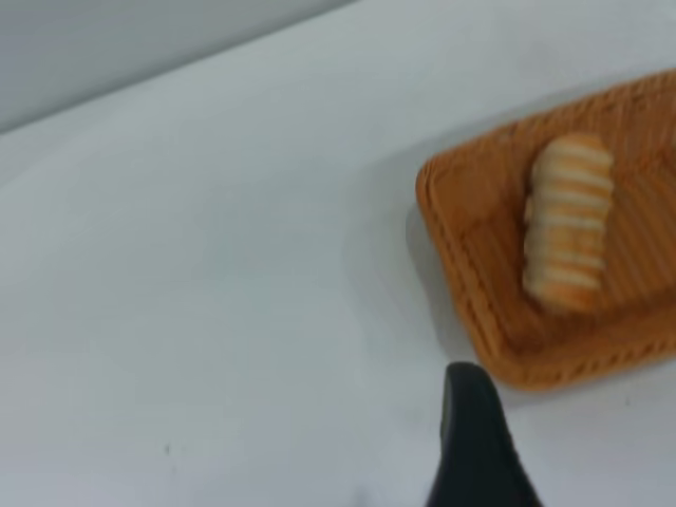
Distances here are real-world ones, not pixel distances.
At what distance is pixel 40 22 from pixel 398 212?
377 mm

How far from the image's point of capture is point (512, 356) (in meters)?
0.53

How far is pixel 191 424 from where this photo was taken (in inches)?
21.26

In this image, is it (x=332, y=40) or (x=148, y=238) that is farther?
(x=332, y=40)

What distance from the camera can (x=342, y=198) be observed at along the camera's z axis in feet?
1.97

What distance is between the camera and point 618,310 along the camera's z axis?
532 millimetres

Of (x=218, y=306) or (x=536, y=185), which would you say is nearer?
(x=536, y=185)

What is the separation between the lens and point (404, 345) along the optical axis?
549mm

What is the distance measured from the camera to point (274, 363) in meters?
0.55

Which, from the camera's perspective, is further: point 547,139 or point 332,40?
point 332,40

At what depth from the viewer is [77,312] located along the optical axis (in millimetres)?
583

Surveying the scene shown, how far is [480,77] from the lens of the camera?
63.2 cm

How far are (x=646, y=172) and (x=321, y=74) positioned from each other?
0.32 meters

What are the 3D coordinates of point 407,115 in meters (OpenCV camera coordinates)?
(0.060, -0.141, 0.625)

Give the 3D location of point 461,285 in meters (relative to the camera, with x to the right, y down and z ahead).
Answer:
(0.085, 0.018, 0.473)

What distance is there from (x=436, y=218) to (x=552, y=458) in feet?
0.68

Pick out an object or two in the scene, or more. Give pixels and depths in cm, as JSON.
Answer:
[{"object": "basket", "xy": [464, 285], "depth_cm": 47.3}, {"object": "bread", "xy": [568, 235], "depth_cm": 50.7}]

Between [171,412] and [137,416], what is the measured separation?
2.9cm
